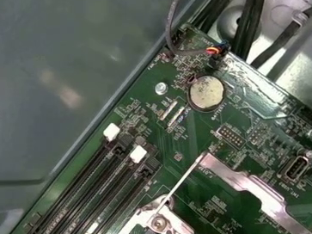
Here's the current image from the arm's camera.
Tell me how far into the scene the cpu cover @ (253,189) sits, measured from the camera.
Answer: Around 14.9 centimetres.
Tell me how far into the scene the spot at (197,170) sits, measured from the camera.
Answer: Around 20.5 centimetres.
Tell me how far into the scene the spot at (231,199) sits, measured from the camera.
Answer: Around 20.0 centimetres.
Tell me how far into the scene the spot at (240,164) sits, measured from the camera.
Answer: Around 20.3 centimetres.
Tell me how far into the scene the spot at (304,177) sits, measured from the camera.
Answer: Around 19.8 centimetres.
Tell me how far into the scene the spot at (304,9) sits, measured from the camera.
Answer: Around 23.2 centimetres.
